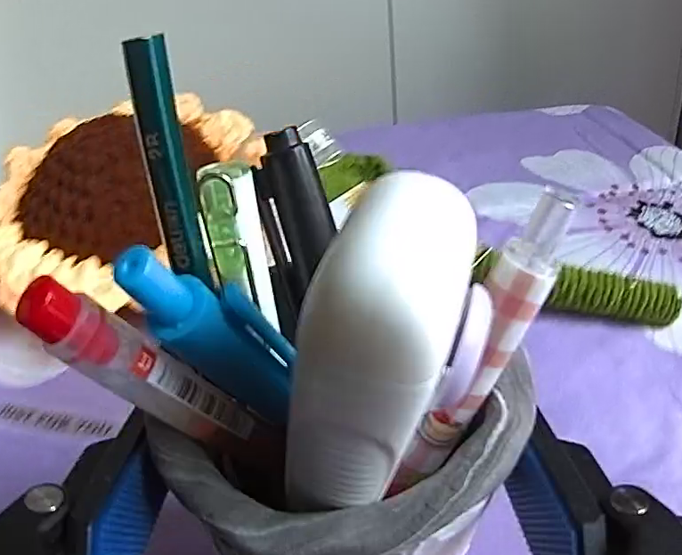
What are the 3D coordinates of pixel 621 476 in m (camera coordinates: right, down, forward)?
(0.112, 0.081, 0.188)

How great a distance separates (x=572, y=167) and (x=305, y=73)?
14.11 inches

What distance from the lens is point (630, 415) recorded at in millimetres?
212

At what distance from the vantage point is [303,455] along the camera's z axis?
0.216ft

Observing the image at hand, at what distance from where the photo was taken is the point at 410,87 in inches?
26.23

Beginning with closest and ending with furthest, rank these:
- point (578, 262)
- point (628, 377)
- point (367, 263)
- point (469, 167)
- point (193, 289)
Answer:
point (367, 263) < point (193, 289) < point (628, 377) < point (578, 262) < point (469, 167)

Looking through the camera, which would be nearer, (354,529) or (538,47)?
(354,529)

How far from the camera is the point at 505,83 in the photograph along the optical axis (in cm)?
69.3

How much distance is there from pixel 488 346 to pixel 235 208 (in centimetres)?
4.5

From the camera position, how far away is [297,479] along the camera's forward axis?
71mm

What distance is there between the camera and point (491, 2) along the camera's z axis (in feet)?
2.032

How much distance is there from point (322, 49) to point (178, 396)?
609mm

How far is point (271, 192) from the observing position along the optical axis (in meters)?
0.094

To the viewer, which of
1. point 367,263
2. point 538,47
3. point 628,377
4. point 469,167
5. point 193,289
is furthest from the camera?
point 538,47

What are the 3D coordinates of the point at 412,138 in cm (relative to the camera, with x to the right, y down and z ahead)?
(6.0, -11.6, 44.6)

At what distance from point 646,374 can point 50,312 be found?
251mm

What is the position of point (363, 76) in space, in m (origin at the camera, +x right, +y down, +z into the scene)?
(0.028, -0.248, 0.644)

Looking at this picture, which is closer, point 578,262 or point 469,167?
point 578,262

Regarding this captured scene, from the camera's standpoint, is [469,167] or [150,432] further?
[469,167]

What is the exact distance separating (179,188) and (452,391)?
0.051 m

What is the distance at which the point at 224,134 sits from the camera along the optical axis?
34.7 cm

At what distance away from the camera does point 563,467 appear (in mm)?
84

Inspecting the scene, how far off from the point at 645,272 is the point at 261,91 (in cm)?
48.8
